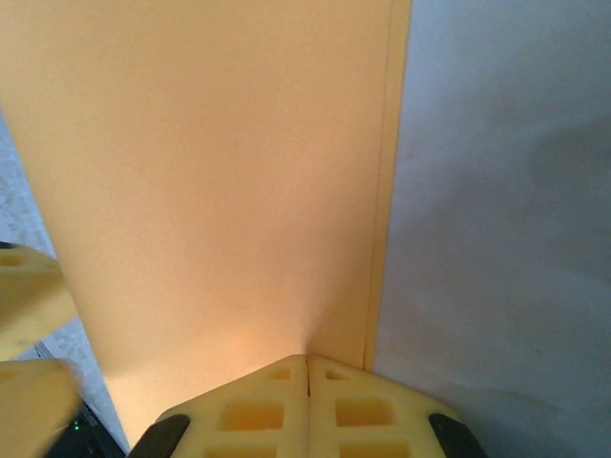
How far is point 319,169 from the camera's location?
0.218 ft

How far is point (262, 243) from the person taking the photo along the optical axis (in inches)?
3.28

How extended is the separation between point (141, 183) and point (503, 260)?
90mm

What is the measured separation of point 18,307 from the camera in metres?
0.139

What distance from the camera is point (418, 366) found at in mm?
69

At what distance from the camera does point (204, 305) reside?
4.23 inches

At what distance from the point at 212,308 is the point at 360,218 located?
5.9 centimetres

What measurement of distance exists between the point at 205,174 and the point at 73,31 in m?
0.054

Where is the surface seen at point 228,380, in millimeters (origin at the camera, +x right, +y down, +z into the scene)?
(-24, 45, 115)

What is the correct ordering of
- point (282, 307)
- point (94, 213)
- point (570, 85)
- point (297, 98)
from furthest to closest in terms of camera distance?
1. point (94, 213)
2. point (282, 307)
3. point (297, 98)
4. point (570, 85)

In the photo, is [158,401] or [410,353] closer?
[410,353]

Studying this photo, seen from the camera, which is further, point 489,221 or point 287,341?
point 287,341

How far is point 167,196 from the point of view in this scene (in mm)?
98

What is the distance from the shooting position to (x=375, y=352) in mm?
76

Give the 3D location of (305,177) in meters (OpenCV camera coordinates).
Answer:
(0.000, -0.010, 0.069)

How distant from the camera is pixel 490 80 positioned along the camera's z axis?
0.045 m

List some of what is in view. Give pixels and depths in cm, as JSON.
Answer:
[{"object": "orange sheet", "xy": [220, 171], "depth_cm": 8.3}]

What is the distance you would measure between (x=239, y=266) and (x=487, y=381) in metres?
0.057
